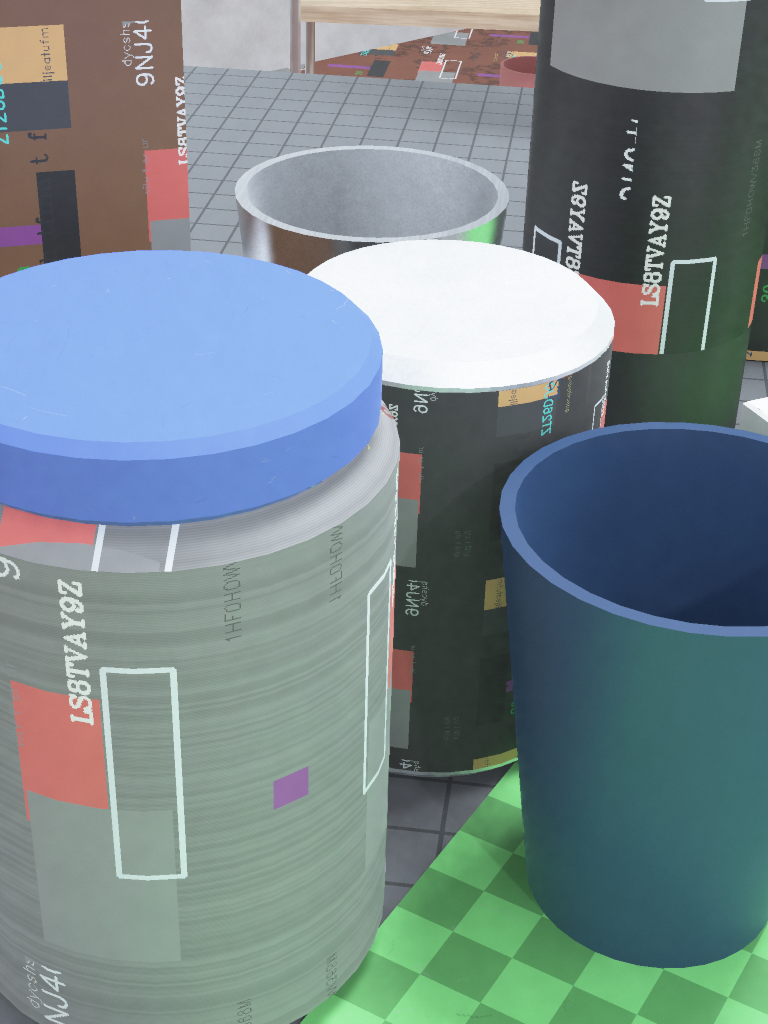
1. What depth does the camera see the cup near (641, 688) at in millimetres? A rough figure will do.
289 mm
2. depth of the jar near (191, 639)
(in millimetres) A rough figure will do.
257 mm
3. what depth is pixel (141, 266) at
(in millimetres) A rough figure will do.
301 mm
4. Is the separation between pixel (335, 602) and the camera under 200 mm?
no
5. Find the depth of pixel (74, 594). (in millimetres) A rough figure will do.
252 mm
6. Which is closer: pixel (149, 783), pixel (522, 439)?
pixel (149, 783)
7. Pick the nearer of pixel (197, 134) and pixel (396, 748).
pixel (396, 748)
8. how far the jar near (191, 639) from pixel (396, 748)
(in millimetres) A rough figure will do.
129 mm
